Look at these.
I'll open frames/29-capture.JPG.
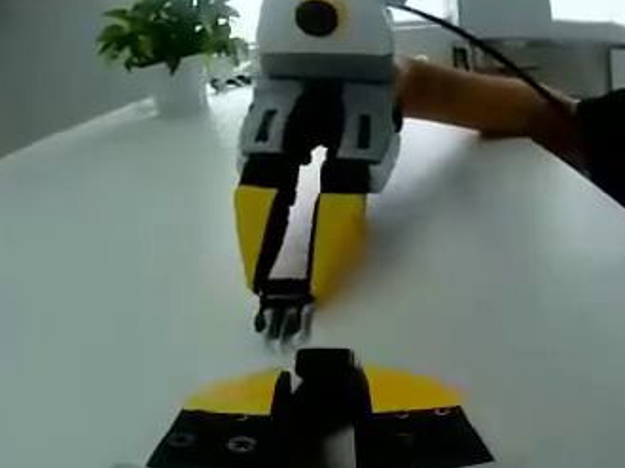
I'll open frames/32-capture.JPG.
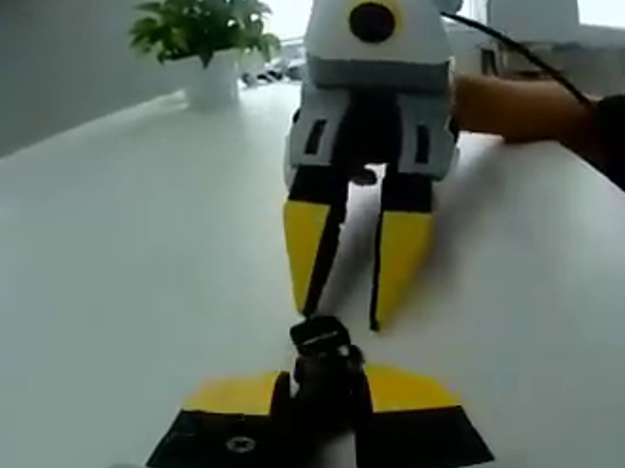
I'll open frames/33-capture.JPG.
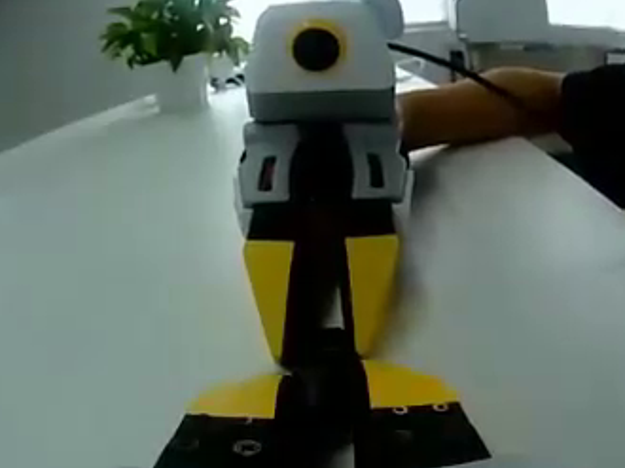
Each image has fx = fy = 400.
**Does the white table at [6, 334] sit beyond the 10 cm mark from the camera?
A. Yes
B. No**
A. Yes

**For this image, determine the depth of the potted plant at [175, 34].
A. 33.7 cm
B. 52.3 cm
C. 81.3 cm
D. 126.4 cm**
C. 81.3 cm

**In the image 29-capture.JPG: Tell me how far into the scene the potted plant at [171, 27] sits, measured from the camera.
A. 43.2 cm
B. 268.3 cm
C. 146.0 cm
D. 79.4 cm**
D. 79.4 cm

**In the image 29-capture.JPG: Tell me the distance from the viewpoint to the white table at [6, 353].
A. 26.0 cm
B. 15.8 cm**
B. 15.8 cm

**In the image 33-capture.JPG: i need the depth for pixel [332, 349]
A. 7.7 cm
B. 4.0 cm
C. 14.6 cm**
C. 14.6 cm

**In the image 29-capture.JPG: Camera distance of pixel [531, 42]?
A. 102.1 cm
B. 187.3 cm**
B. 187.3 cm

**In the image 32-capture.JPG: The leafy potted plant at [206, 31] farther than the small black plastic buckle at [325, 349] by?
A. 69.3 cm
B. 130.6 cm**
A. 69.3 cm

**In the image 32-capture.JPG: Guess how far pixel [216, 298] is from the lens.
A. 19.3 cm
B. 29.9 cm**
A. 19.3 cm

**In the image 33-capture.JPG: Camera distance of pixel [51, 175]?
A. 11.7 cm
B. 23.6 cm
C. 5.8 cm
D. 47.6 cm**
D. 47.6 cm

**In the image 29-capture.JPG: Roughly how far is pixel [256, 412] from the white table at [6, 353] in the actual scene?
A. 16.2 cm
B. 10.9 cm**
A. 16.2 cm

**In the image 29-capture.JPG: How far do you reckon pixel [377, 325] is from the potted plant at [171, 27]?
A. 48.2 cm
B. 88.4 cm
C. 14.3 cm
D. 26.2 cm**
B. 88.4 cm

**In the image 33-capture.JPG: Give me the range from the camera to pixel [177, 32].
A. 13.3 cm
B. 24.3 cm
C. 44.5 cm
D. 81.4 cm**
D. 81.4 cm

